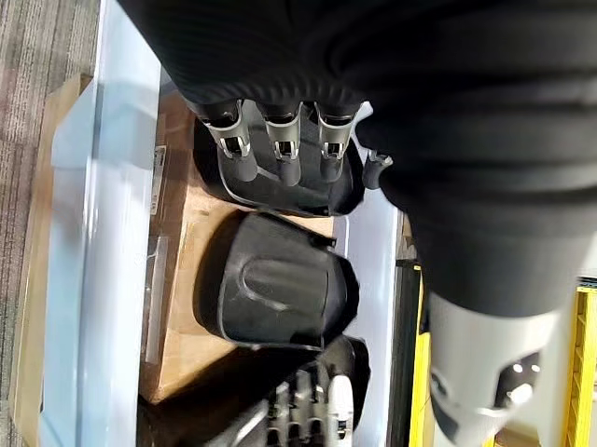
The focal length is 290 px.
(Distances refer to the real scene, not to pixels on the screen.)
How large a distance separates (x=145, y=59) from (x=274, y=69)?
5.46 inches

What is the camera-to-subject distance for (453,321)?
0.065 metres

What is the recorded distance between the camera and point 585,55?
39mm

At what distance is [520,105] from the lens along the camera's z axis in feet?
0.143

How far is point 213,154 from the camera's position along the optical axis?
281 millimetres

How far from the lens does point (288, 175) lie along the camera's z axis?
0.595ft

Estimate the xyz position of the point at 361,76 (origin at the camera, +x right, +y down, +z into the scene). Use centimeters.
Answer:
(1.2, -3.3, 6.0)

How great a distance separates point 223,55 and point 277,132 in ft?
0.251

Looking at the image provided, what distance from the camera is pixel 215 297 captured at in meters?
0.281

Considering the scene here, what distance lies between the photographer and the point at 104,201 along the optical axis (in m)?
0.157

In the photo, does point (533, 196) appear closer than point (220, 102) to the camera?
Yes

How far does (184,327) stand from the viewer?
28.4cm

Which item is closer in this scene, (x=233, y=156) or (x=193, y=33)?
(x=193, y=33)

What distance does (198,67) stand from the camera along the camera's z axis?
79 mm

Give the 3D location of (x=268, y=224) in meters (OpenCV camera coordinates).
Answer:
(-0.042, -0.018, 0.332)

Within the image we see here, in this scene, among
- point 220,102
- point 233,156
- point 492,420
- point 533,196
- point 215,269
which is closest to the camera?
point 533,196

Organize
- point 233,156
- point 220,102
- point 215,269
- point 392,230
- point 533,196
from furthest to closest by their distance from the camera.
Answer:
1. point 392,230
2. point 215,269
3. point 233,156
4. point 220,102
5. point 533,196

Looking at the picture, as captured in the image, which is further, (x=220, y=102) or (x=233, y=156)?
(x=233, y=156)

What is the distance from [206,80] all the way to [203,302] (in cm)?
24.1

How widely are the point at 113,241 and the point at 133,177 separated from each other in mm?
37

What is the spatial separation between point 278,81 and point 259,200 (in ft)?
0.768

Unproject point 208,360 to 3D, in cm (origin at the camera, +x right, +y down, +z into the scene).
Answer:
(-10.0, 12.5, 30.3)

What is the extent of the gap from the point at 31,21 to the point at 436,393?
0.832m
